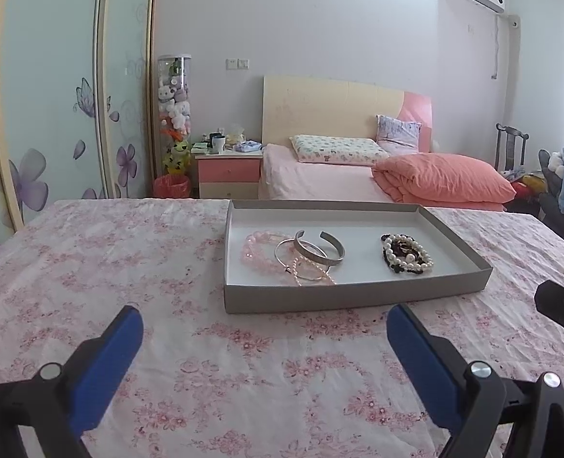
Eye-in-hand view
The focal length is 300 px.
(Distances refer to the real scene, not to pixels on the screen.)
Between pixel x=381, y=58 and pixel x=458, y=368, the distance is 261 centimetres.
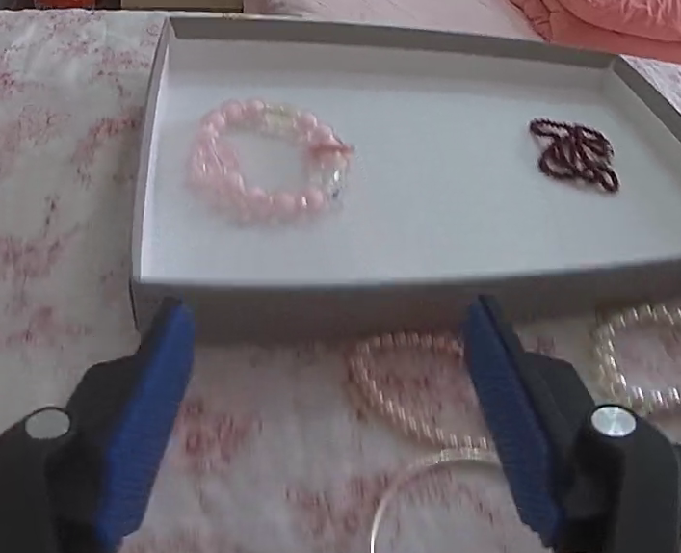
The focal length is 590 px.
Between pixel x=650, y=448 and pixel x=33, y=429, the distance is 9 centimetres.
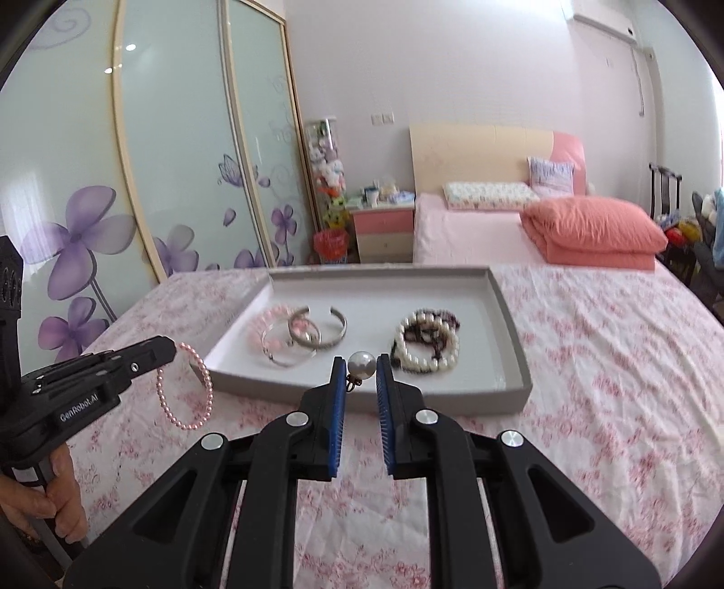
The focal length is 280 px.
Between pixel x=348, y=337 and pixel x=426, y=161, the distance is 198 centimetres.
